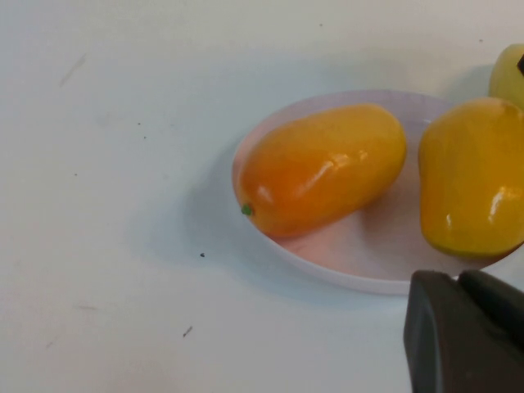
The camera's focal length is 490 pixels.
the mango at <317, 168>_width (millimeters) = 64
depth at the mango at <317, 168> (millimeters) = 260
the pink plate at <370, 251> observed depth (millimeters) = 283
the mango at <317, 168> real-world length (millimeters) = 104
